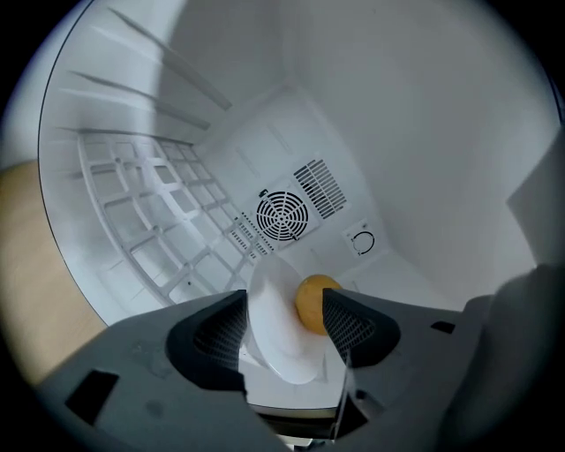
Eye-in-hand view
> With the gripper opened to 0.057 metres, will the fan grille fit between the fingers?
Nope
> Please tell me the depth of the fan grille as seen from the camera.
The camera is 0.189 metres from the fan grille.
